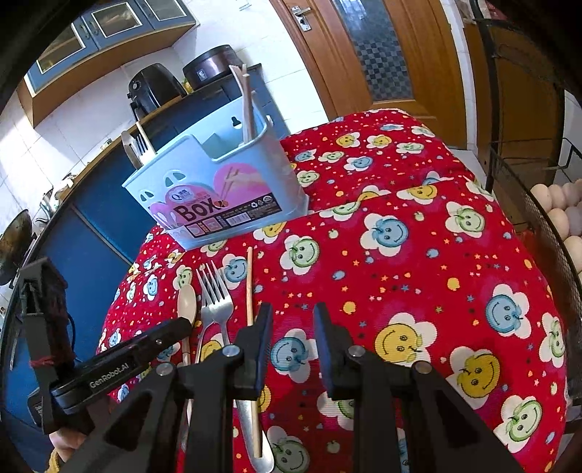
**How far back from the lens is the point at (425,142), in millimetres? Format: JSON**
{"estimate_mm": 230}

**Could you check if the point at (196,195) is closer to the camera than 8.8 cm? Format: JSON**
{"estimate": false}

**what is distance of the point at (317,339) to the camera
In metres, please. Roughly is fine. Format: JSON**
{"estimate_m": 0.10}

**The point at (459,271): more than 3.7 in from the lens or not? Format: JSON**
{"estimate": true}

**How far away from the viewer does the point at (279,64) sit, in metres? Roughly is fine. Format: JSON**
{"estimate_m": 0.98}

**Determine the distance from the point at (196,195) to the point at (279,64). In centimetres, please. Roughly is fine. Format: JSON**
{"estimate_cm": 132}

